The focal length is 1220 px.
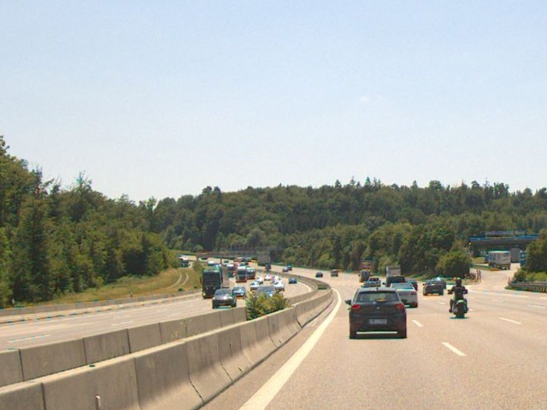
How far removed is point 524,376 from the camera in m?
21.7

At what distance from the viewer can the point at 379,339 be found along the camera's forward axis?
33866mm

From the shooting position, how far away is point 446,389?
1952 centimetres

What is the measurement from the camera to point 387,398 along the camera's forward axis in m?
18.0

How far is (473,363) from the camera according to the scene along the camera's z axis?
85.7 feet

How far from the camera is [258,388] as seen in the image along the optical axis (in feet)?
66.5

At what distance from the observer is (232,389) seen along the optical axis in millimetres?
19116

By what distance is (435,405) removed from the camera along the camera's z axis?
1670cm

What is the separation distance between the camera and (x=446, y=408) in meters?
16.3
